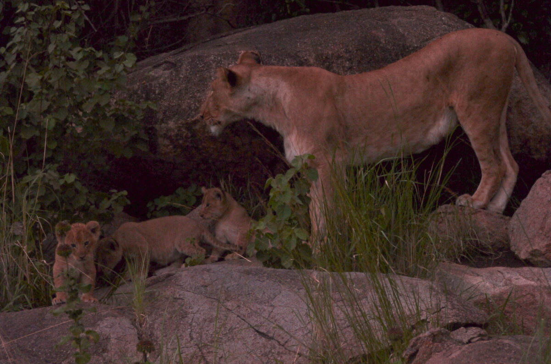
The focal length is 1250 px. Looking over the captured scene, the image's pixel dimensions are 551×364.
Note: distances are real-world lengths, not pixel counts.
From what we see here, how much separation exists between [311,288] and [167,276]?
123 centimetres

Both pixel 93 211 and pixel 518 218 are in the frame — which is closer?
pixel 518 218

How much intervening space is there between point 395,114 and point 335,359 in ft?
13.1

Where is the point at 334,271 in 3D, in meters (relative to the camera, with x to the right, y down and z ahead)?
(0.34, 0.52, 7.20)

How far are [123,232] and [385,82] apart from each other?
235 centimetres

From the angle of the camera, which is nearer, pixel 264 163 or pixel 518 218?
pixel 518 218

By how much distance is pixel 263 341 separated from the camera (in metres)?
6.11

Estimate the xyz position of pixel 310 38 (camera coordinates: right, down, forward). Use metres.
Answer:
(0.32, -1.30, 11.34)

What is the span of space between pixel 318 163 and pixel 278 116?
662mm

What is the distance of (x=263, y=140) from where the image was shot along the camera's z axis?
36.8 ft

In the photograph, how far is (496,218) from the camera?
961 cm

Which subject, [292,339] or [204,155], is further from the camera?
[204,155]

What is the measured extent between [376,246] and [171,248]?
10.7 ft

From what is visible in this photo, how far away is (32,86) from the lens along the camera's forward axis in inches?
352

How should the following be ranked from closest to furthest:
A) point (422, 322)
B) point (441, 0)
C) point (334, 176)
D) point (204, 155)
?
point (422, 322) → point (334, 176) → point (204, 155) → point (441, 0)

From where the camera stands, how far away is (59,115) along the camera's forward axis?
8.98m

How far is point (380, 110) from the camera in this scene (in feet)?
32.2

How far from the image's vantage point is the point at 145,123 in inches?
430

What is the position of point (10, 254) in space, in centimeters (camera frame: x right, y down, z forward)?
(-171, 47, 807)

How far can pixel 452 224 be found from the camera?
9.22 meters

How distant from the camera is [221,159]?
11.3m

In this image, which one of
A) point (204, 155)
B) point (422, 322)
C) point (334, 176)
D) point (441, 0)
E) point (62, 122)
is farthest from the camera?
point (441, 0)

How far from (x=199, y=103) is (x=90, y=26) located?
123 inches
